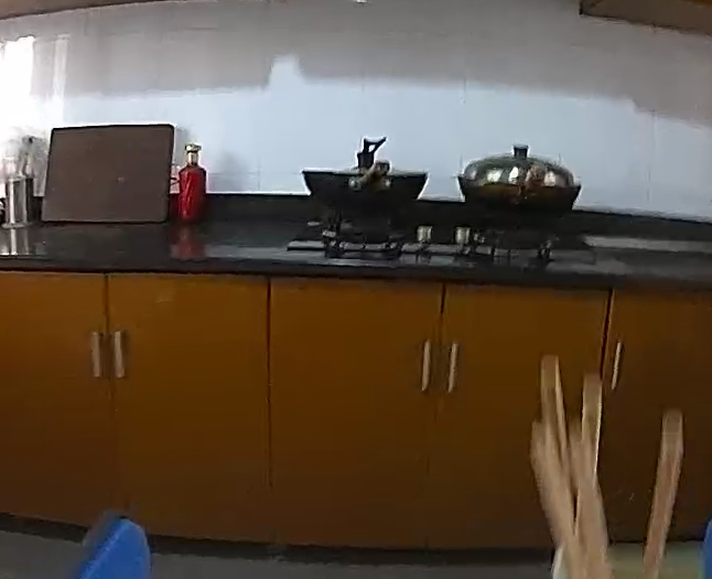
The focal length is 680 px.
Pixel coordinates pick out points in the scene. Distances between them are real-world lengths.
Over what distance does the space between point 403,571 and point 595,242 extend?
1081mm

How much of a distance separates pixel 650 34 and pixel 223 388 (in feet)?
5.393

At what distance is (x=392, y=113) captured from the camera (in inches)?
77.32

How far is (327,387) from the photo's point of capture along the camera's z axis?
1.520 m

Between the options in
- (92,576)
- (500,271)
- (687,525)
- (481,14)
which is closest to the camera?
(92,576)

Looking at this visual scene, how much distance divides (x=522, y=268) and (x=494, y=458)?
456 mm

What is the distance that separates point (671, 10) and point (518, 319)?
3.418 feet

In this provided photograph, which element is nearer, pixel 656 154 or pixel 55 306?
pixel 55 306

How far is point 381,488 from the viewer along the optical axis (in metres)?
1.568

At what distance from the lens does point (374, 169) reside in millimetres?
1552

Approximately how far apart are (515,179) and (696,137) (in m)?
0.789

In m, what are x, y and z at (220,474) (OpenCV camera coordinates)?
(-0.332, 0.441, 1.571)

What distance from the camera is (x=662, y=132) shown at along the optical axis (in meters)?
1.937

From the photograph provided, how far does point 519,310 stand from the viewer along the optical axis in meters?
1.475

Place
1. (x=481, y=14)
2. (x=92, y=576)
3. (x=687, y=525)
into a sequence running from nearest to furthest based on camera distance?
(x=92, y=576)
(x=687, y=525)
(x=481, y=14)

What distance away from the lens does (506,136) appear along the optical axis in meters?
1.962

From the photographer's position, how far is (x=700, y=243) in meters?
1.971

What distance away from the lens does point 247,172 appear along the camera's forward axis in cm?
200.7

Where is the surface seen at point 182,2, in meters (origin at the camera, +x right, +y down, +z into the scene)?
(-0.555, -0.892, 1.936)

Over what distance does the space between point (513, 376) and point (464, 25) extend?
107.6 centimetres

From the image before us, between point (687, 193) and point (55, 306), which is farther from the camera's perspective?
point (687, 193)

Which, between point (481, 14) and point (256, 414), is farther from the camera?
point (481, 14)

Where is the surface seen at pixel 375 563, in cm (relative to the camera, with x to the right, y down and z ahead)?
(3.9, 68.9, 161.6)
